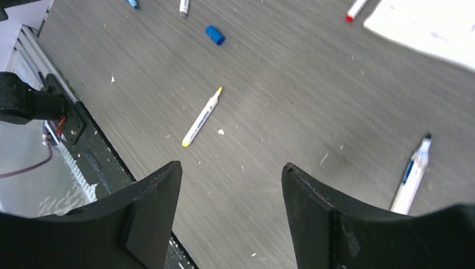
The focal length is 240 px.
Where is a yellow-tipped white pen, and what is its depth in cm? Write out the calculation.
Position in the image: (201, 117)
Opposite edges: (183, 146), (222, 88)
Size in the image = sqrt((222 - 183)^2 + (146 - 88)^2) = 70 px
Physical size ≈ 11.4 cm
Depth = focal length * physical size / size in the image = 240 * 11.4 / 70 = 39.1 cm
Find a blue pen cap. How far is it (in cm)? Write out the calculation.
Position in the image: (215, 35)
Opposite edges: (208, 26), (222, 43)
Size in the image = sqrt((222 - 208)^2 + (43 - 26)^2) = 22 px
Physical size ≈ 3.4 cm
Depth = focal length * physical size / size in the image = 240 * 3.4 / 22 = 37.1 cm
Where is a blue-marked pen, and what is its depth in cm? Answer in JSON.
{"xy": [411, 173], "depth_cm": 25.1}
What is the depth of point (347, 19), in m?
0.29
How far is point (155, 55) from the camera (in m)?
0.44
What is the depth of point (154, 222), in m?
0.10
